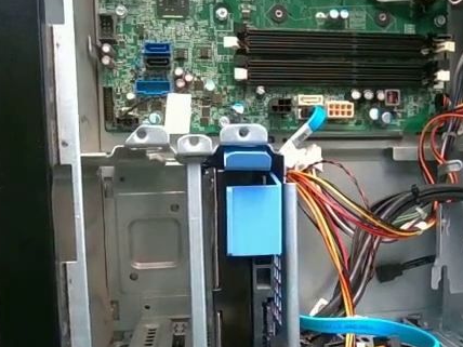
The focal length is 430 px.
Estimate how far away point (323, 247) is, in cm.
32.4
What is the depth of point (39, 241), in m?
0.134
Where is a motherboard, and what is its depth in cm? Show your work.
Pixel: (263, 30)
Edges: (97, 38), (445, 38)
Size in the image = 445 − 97 = 348 px
True size ≈ 23.6 cm
Distance from the camera = focal length × true size / size in the image = 430 × 23.6 / 348 = 29.2 cm
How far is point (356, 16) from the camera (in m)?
0.301
